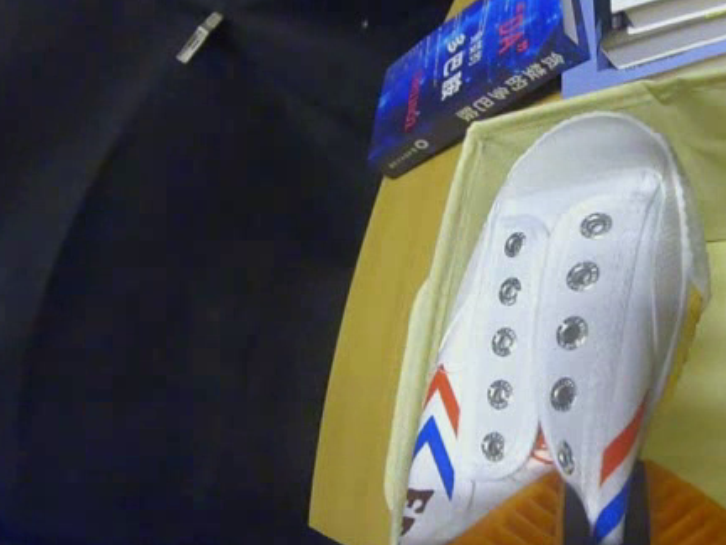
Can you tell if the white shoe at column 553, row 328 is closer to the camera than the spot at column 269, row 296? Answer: Yes
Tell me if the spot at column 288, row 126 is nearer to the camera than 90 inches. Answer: Yes
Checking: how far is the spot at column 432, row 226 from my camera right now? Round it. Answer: 21 inches
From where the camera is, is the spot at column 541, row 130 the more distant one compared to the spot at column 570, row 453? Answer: Yes
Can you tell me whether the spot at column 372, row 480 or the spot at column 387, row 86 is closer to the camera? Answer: The spot at column 372, row 480
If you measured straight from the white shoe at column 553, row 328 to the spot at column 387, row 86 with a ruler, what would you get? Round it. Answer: 22 inches
